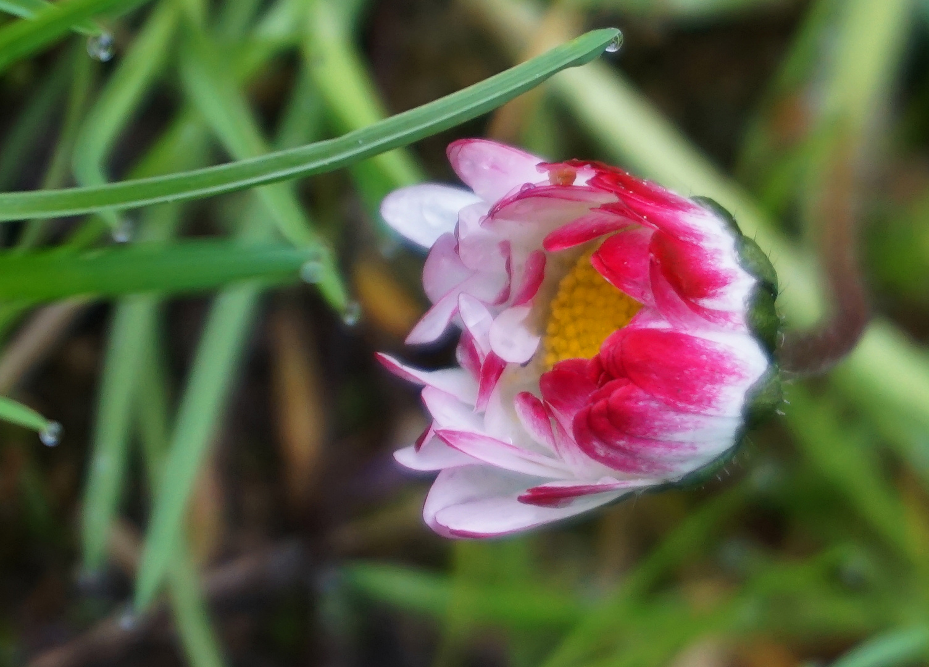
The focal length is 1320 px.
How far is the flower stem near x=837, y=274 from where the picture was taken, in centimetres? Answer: Roughly 8.6 cm.
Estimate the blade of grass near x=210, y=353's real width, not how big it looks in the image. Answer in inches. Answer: 0.1 in
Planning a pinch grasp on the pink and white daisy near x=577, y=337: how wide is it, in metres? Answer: Maybe 0.020 m.
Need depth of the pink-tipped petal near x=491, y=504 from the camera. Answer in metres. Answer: Somewhere near 0.062 m.
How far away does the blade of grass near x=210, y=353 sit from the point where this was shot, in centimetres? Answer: It's about 8.5 cm away.
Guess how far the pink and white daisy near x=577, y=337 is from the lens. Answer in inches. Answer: Its depth is about 2.6 in.
